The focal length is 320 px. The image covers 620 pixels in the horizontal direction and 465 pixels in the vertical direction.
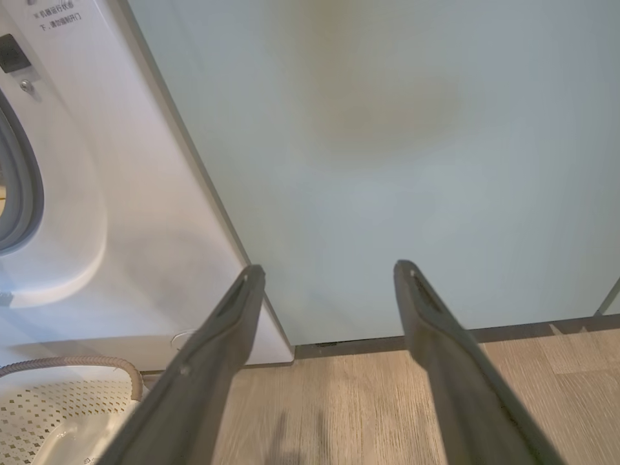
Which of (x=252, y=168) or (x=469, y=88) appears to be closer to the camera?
(x=469, y=88)

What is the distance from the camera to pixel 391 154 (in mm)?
243

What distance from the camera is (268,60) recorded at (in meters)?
0.202

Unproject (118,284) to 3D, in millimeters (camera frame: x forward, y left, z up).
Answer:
(369, 218, -60)

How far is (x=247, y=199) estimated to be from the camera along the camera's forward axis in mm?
279

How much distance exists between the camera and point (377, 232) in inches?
11.80

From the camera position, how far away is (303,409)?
46.9 centimetres

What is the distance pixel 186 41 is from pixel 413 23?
5.52 inches

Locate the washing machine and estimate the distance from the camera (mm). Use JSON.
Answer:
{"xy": [80, 193], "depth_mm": 305}

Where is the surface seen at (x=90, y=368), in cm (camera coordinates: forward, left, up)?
(43.3, 29.6, -18.4)

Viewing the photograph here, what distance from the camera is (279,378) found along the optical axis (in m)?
0.511

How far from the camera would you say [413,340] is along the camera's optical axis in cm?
8.5

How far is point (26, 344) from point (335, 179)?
556mm

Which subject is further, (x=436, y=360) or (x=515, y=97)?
(x=515, y=97)

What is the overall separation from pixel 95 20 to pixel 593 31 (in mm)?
309

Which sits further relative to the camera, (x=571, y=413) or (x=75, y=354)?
(x=75, y=354)

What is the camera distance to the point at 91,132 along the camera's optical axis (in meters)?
0.242

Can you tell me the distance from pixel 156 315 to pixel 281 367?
0.726 ft
